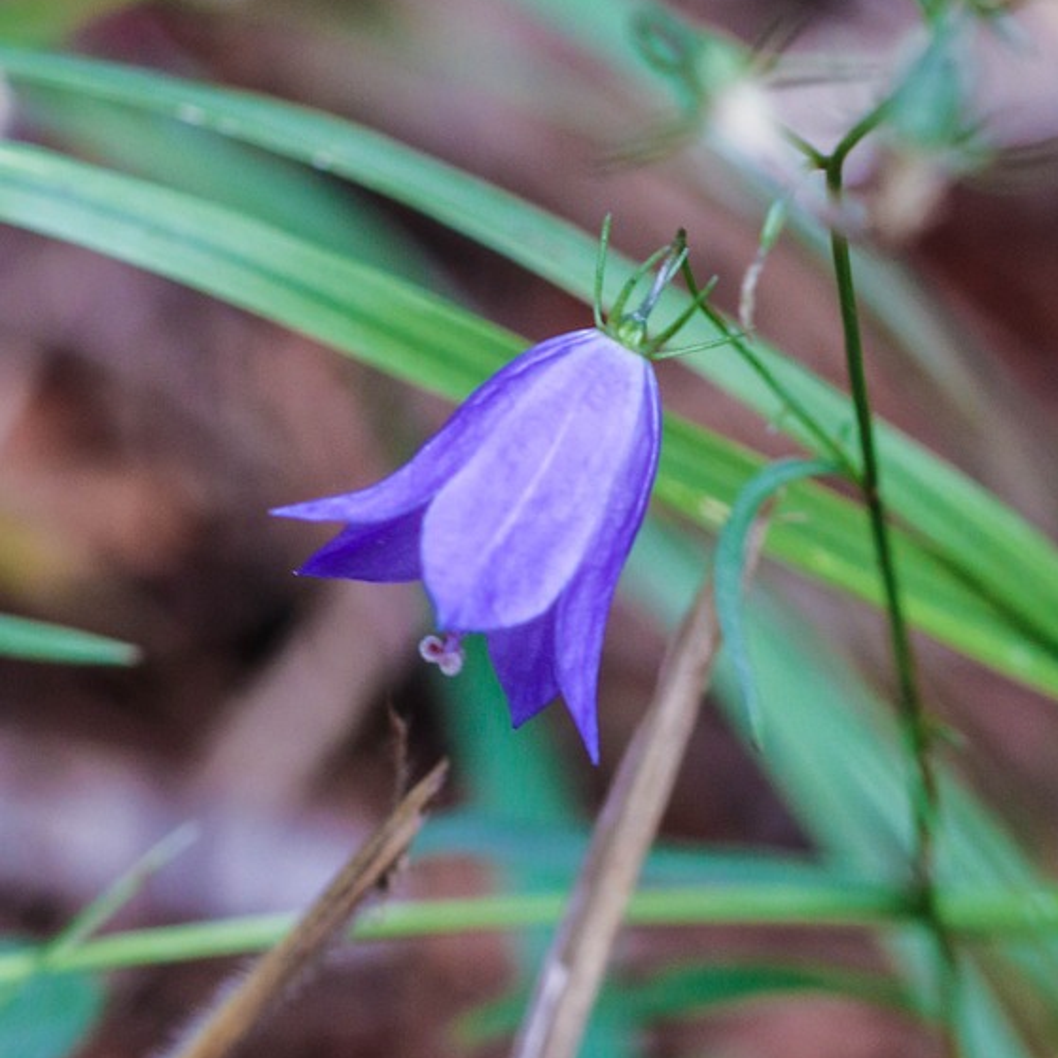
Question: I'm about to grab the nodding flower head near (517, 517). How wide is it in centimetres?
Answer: 1.7 cm

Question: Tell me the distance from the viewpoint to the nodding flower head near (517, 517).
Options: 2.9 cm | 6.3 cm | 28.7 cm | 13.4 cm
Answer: 13.4 cm

